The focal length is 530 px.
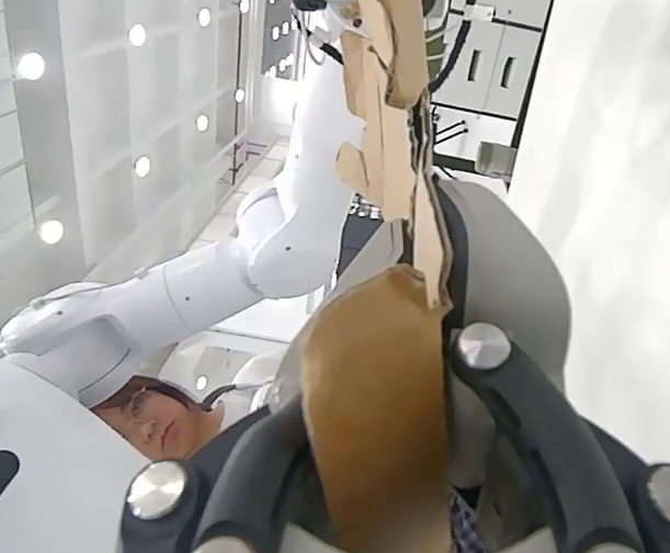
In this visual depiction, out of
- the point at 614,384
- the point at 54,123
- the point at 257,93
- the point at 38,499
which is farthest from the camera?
the point at 257,93

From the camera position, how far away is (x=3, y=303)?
14.188ft

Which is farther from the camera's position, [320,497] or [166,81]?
[166,81]

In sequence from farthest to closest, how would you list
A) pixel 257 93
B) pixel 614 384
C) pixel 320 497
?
pixel 257 93
pixel 614 384
pixel 320 497

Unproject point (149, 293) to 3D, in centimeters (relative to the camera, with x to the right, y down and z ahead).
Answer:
(-18.7, 1.1, 59.7)

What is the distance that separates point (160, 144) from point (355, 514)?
530.0 cm

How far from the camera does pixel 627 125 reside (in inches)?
13.45

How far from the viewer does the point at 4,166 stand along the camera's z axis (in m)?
3.968

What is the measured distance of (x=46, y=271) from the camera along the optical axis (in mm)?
4569

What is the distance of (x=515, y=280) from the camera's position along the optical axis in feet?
0.369

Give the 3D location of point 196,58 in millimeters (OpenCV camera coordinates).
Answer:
(-1284, -2065, 5020)

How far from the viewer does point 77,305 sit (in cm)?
60.4

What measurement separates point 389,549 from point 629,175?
335mm

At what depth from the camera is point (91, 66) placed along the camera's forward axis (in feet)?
13.405

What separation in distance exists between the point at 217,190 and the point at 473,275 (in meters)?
5.725

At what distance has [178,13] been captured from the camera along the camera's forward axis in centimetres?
462.0

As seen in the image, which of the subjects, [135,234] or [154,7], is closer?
[154,7]

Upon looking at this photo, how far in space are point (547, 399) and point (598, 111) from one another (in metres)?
0.400

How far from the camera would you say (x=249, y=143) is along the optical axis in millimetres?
5757

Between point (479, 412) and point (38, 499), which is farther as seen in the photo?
point (38, 499)

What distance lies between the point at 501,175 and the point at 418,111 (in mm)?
1019

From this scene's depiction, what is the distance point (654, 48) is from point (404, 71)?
31.5 centimetres

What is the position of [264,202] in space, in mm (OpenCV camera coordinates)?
(-69, -81, 559)
